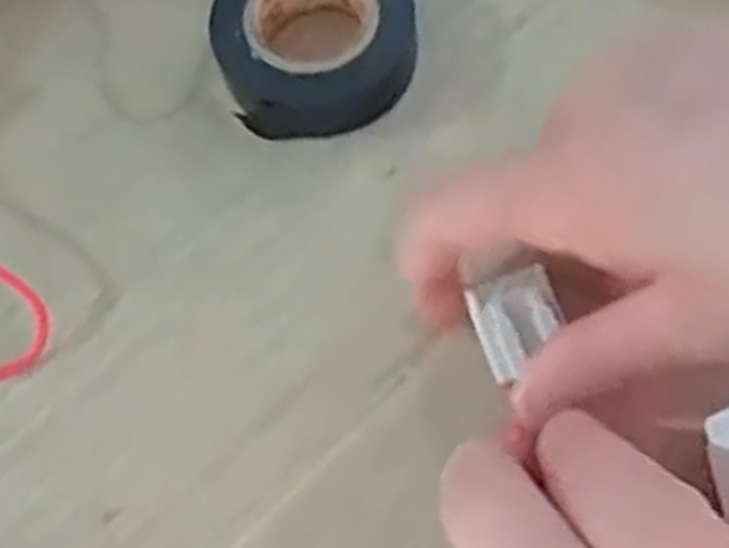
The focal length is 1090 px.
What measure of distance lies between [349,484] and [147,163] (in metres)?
0.109

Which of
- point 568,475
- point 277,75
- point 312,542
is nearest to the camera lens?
point 568,475

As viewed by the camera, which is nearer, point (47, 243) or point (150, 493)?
point (150, 493)

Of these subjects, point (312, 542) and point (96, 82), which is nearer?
point (312, 542)

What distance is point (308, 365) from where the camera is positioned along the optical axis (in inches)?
11.00

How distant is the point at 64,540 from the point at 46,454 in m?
0.022

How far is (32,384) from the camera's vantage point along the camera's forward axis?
0.942 feet

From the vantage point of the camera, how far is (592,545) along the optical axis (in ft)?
0.672

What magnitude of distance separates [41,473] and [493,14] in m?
0.178

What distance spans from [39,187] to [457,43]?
0.415ft

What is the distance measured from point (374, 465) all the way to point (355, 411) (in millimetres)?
15

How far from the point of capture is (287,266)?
288 millimetres

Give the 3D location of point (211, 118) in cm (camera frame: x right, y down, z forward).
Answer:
(-4.4, -4.5, 31.3)

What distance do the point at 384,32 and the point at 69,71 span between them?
0.096 m

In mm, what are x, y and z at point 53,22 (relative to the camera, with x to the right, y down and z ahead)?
(-94, -76, 331)

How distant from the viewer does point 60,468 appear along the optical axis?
10.98 inches

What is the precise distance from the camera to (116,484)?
27.6cm

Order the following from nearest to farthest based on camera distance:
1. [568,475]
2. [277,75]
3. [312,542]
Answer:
[568,475] → [312,542] → [277,75]

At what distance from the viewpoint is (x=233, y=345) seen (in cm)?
28.3

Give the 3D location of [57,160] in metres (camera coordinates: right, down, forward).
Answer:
(-0.087, -0.032, 0.314)

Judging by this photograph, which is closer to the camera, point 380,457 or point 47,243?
point 380,457

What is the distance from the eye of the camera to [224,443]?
10.87 inches

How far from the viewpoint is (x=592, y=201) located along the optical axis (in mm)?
230
